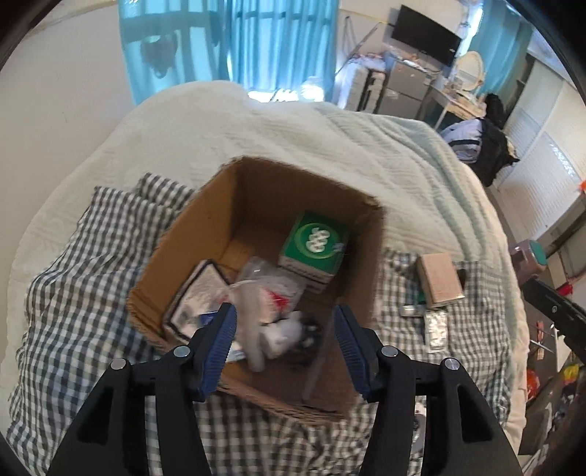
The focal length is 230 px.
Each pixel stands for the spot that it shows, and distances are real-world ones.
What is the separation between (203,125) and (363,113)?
0.567 meters

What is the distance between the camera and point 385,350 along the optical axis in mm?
74

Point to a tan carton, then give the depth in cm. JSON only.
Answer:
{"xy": [439, 278], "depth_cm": 35.3}

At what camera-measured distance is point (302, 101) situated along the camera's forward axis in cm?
68.4

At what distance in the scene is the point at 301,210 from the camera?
0.349 meters

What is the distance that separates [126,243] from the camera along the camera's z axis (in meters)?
0.316

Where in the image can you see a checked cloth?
(73, 293)

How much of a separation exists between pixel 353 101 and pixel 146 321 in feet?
6.886

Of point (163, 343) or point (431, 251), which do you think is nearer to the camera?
point (163, 343)

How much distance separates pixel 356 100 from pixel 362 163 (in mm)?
1557

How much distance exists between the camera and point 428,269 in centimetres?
36.9

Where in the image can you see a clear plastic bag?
[275,286]

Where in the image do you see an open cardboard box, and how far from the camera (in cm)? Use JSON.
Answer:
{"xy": [253, 190], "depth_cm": 35.2}

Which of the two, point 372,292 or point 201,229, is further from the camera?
point 201,229

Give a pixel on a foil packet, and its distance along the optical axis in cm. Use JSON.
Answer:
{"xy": [435, 325], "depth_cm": 34.0}

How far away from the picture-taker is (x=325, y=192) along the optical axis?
0.306m

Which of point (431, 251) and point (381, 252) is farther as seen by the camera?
point (431, 251)

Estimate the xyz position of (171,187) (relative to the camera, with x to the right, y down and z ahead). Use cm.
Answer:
(-21.3, -11.7, 37.1)

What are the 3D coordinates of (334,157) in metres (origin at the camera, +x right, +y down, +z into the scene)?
(0.125, -0.237, 0.529)

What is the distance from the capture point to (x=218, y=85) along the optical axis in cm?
58.6

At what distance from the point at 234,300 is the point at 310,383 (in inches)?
6.21

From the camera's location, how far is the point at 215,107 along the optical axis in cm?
53.6

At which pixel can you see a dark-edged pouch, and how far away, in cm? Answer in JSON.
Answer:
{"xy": [197, 293], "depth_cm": 28.6}
